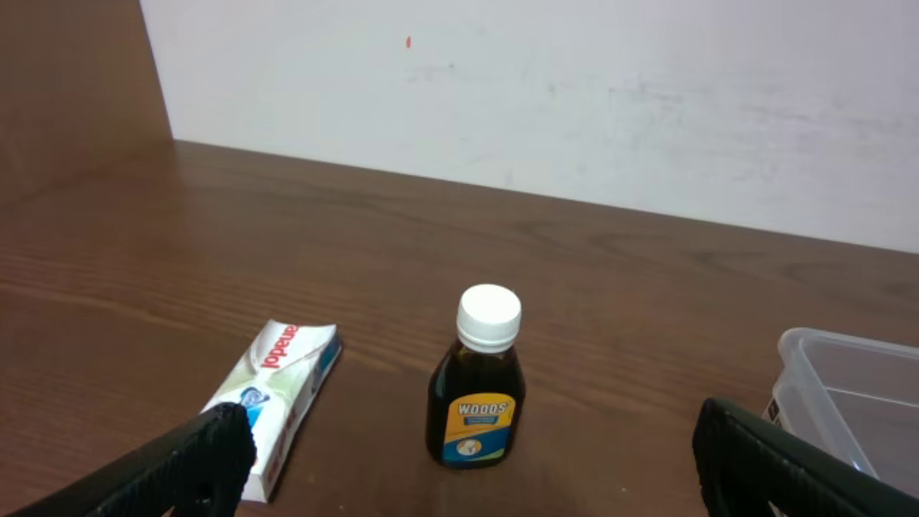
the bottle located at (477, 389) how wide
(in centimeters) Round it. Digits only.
5
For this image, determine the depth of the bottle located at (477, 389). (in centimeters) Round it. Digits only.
23
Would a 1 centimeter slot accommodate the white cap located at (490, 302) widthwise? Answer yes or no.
No
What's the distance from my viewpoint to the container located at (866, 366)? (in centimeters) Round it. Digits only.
24
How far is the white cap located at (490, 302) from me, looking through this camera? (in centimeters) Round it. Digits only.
22
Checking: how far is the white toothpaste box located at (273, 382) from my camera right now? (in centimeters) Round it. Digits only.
27
